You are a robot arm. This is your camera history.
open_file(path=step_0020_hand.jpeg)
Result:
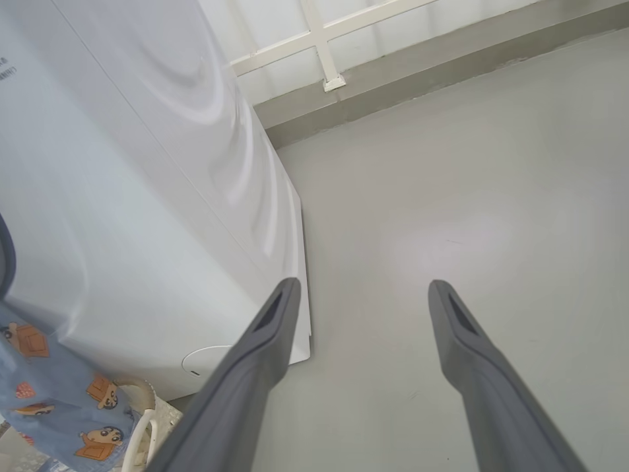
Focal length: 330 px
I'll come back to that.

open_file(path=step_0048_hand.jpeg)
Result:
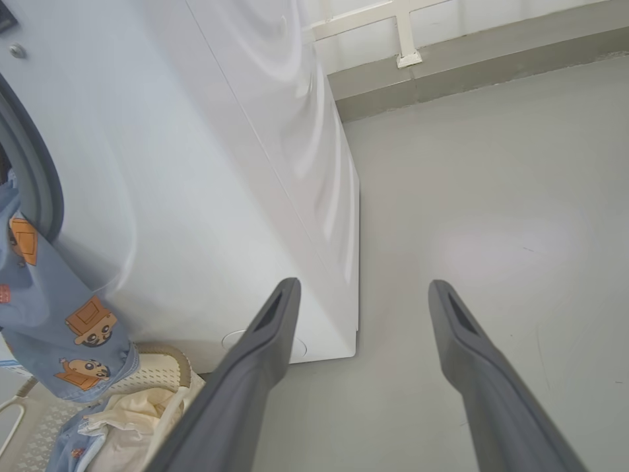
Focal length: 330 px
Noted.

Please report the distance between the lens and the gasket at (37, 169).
About 0.268 m

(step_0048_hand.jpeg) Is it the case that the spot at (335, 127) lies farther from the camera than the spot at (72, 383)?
Yes

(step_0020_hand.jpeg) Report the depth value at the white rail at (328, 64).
About 0.966 m

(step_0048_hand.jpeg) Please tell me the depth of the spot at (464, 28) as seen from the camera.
About 0.937 m

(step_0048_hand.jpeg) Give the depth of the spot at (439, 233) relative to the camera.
About 0.544 m

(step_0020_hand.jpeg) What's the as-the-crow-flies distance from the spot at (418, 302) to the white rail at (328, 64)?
About 0.785 m

